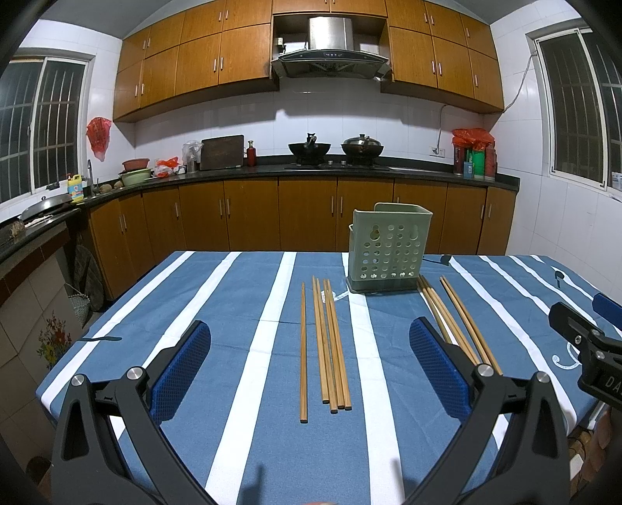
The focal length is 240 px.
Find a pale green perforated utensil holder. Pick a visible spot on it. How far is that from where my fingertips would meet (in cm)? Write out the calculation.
Where the fingertips would meet: at (309, 314), depth ~ 13.1 cm
Pale green perforated utensil holder: at (387, 237), depth ~ 36.0 cm
Ahead = object depth - fingertip depth = 36.0 - 13.1 = 22.9 cm
Right of the fingertips ~ 12.1 cm
Down from the fingertips ~ -5.8 cm
Distance = sqrt(ahead**2 + right**2 + down**2) = sqrt(22.9**2 + 12.1**2 + (-5.8)**2) = 26.5 cm
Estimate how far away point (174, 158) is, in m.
1.89
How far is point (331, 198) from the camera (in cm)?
149.9
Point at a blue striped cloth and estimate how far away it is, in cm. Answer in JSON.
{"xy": [236, 430], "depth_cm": 16.7}
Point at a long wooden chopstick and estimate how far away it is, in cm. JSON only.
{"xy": [303, 305], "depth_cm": 36.0}
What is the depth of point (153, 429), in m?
0.04
